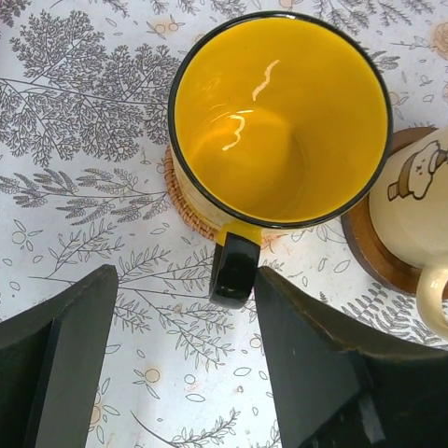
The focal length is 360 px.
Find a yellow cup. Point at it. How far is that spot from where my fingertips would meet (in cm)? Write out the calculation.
Where the fingertips would meet: at (184, 274), depth ~ 14.9 cm
Yellow cup: at (280, 117), depth ~ 21.0 cm
Forward = object depth - fingertip depth = 21.0 - 14.9 = 6.1 cm
Right of the fingertips ~ 5.4 cm
Down from the fingertips ~ -8.4 cm
Straight-line distance = sqrt(forward**2 + right**2 + down**2) = sqrt(6.1**2 + 5.4**2 + (-8.4)**2) = 11.7 cm
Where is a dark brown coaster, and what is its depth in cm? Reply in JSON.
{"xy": [371, 250], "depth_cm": 22.0}
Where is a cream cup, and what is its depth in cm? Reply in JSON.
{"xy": [443, 187], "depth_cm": 16.1}
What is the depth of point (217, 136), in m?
0.218
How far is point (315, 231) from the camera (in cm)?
22.9
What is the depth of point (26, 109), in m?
0.230
